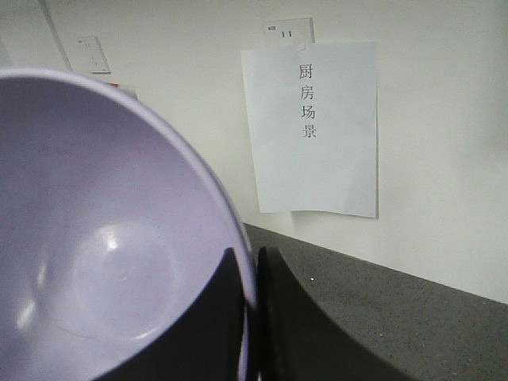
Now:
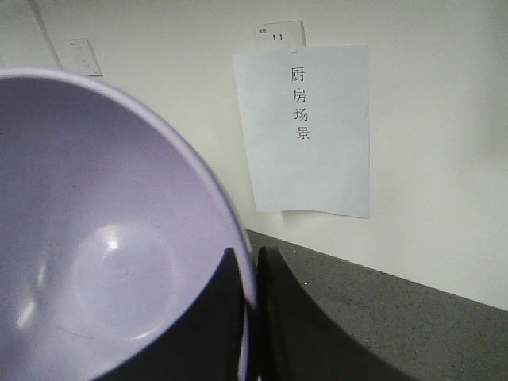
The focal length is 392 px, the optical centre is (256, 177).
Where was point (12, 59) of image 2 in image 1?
[19, 57]
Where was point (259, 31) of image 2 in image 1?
[269, 28]
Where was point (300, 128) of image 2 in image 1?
[307, 126]
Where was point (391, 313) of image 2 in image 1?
[398, 308]
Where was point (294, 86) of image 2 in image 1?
[301, 83]
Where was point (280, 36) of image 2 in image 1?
[289, 33]
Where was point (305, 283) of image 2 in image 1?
[312, 279]
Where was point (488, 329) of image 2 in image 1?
[494, 324]
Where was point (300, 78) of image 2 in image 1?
[308, 76]
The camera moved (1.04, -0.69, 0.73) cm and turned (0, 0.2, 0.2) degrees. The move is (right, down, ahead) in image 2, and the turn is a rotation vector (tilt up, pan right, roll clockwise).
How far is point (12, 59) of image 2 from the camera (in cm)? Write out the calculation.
Match in image 1: (19, 57)
Lens distortion: small
Corrected for the turn = (19, 57) rotated by (0, -0.2, -0.2) degrees = (17, 58)
Disparity in x = 17 − 12 = 5 px, too small to triangulate
Depth ≈ 119.3 cm
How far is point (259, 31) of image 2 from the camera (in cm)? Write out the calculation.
Match in image 1: (269, 28)
Lens distortion: small
Corrected for the turn = (269, 28) rotated by (0, -0.2, -0.2) degrees = (267, 28)
Disparity in x = 267 − 259 = 8 px, too small to triangulate
Depth ≈ 62.4 cm
